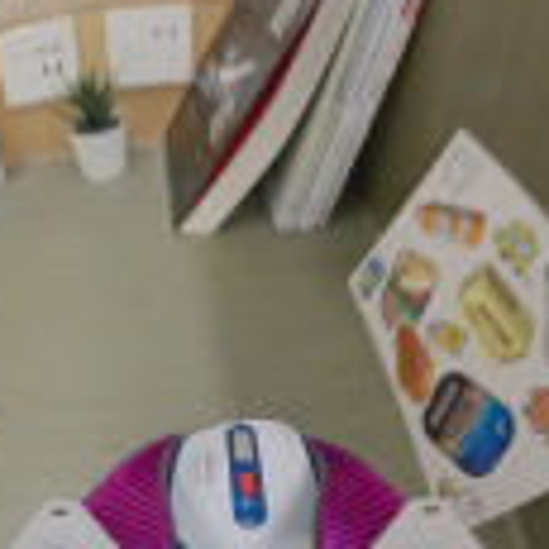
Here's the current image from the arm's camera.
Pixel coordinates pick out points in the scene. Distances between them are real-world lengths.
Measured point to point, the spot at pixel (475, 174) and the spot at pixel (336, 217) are 17.1 centimeters apart.
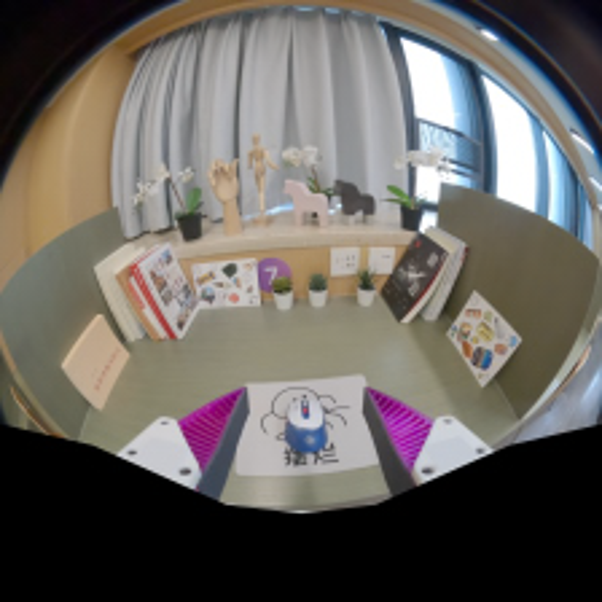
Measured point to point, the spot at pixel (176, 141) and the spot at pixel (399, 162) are 87.1 centimeters apart.
